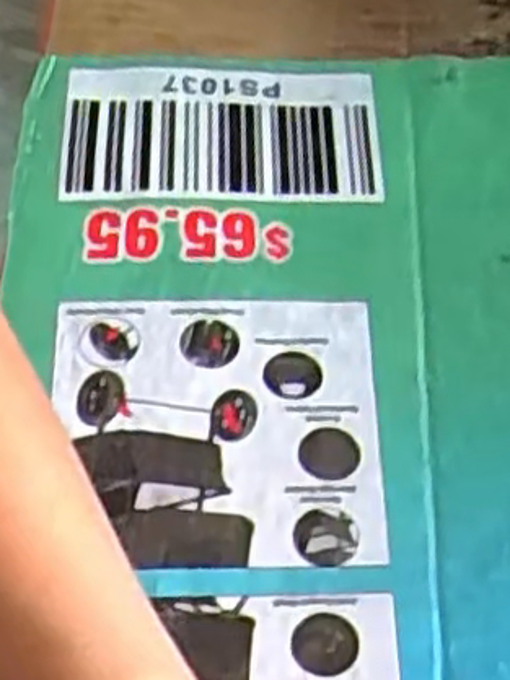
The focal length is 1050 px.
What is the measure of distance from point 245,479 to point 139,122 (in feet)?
0.586

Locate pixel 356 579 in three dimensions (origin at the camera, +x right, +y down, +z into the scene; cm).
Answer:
(3.0, 7.2, 30.5)

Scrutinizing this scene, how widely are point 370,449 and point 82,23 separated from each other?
232mm

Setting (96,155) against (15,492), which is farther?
(96,155)

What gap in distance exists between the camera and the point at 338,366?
352 mm

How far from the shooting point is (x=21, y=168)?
1.324ft

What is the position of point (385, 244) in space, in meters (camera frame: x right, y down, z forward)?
(0.048, -0.034, 0.386)

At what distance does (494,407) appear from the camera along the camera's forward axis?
0.342 m

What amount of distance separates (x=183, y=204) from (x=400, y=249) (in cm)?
8.0

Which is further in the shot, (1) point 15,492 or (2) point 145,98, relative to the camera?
(2) point 145,98

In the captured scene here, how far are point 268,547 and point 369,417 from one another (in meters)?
0.056

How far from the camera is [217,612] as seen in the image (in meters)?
0.299

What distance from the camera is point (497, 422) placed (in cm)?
33.8

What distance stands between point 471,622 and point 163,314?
14.6cm

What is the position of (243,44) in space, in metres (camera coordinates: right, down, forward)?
(-0.004, -0.121, 0.459)

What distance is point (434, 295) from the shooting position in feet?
1.213

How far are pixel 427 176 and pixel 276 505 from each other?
15.2cm

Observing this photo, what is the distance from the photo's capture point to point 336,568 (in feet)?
1.007

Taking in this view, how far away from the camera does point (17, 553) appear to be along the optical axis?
0.663ft

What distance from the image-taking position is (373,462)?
0.328 metres
